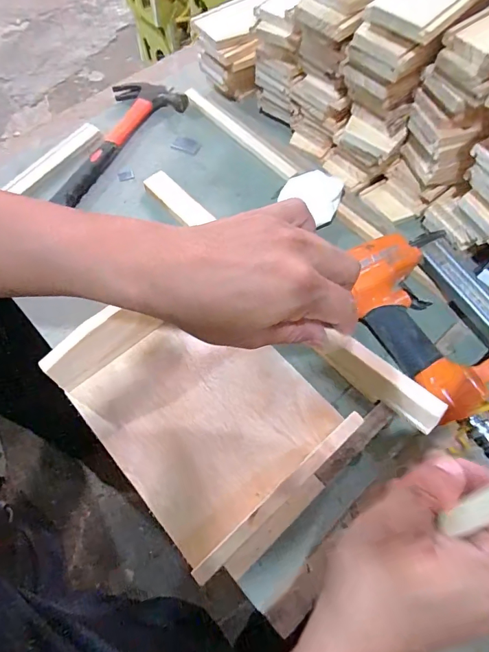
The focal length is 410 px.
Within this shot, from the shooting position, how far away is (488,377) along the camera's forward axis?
398 millimetres

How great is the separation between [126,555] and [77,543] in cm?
9.6

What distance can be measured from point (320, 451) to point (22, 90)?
1.602 metres

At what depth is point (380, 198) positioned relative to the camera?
53.3cm

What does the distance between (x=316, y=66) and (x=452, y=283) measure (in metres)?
0.290

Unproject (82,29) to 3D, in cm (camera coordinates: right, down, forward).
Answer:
(-60.3, -110.8, 153.9)

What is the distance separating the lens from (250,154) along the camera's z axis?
0.559m

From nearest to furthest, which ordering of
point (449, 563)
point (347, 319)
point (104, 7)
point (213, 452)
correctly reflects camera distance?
1. point (449, 563)
2. point (347, 319)
3. point (213, 452)
4. point (104, 7)

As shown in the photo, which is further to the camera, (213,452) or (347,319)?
(213,452)

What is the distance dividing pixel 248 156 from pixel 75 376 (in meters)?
0.363

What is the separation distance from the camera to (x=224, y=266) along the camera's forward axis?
23.5 cm

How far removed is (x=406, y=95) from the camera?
43.7 centimetres

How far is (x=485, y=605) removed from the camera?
0.192 metres

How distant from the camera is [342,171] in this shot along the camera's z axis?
1.779ft

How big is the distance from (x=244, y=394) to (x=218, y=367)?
0.129ft

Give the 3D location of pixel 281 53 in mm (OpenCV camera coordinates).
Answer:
(45, -327, 495)

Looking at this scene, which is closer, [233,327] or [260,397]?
[233,327]

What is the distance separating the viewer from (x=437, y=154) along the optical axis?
1.415ft

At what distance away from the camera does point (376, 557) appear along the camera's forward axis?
0.705 ft

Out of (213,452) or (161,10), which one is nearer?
(213,452)

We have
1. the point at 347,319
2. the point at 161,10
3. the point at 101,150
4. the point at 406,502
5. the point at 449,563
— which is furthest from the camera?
the point at 161,10

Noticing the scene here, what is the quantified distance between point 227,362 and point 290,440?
0.102 meters

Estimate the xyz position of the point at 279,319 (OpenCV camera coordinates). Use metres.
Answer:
(0.020, -0.004, 0.244)
